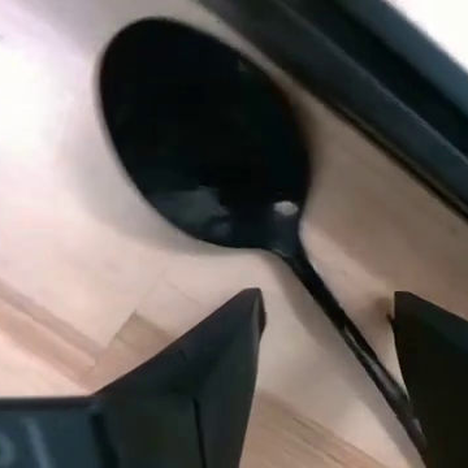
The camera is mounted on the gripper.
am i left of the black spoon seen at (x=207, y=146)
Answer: Nope
